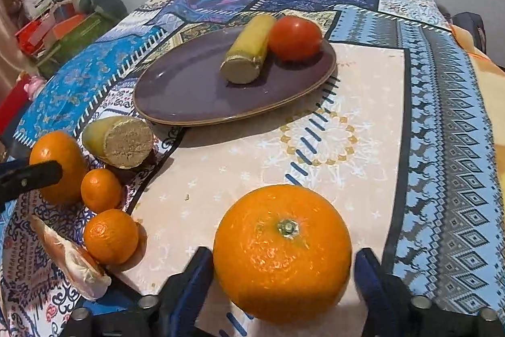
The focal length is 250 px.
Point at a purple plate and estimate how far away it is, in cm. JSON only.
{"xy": [183, 90], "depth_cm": 21.1}
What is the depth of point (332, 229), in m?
0.099
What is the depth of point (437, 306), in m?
0.066
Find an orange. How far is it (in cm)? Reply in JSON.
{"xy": [282, 243], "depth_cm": 9.2}
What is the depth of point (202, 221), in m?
0.142
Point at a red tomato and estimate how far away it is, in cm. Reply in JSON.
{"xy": [295, 38], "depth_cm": 18.7}
